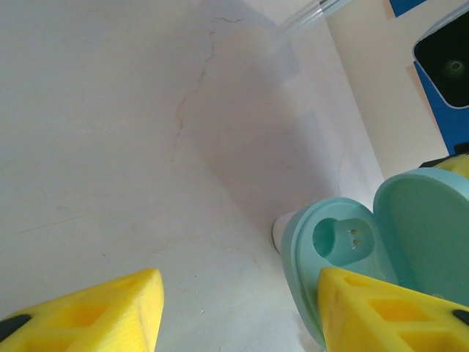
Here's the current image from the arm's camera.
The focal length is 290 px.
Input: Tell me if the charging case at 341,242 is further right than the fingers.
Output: Yes.
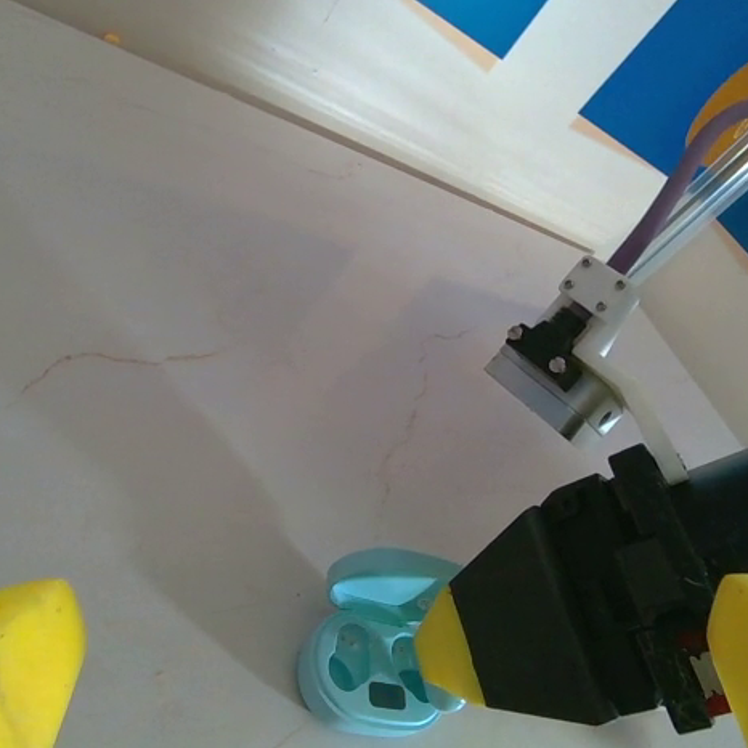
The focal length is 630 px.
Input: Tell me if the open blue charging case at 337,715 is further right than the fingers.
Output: No.
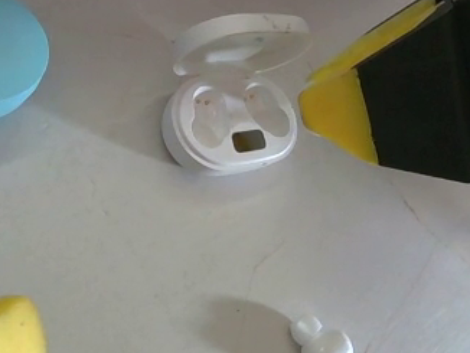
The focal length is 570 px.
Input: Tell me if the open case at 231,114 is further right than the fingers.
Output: No.
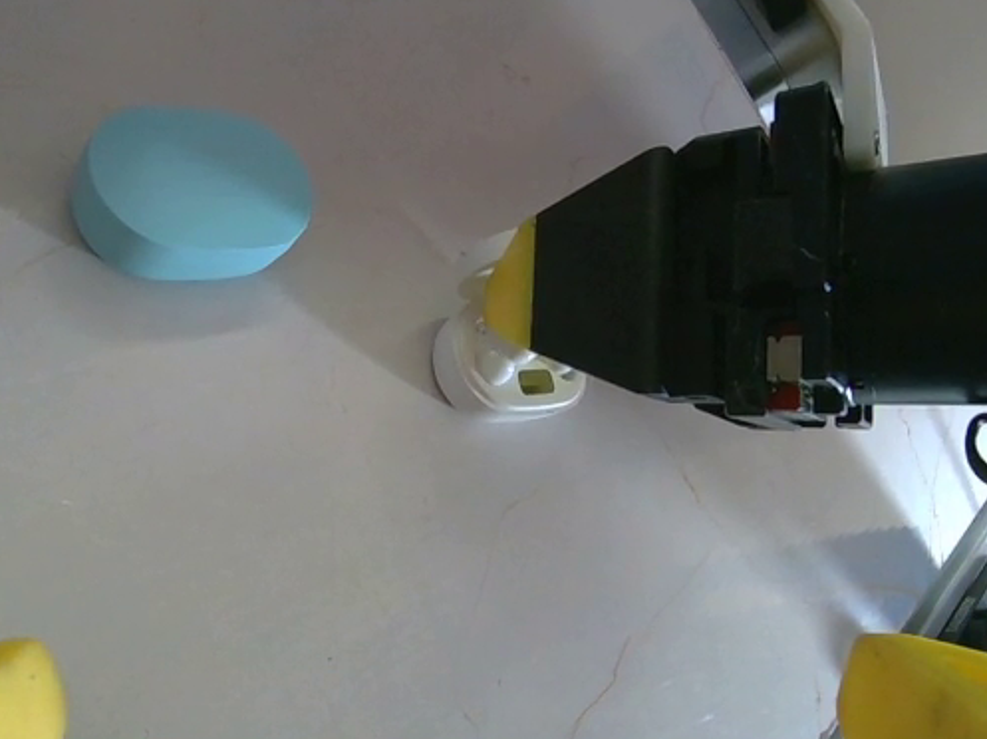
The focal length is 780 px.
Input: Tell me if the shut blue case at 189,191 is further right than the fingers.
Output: No.
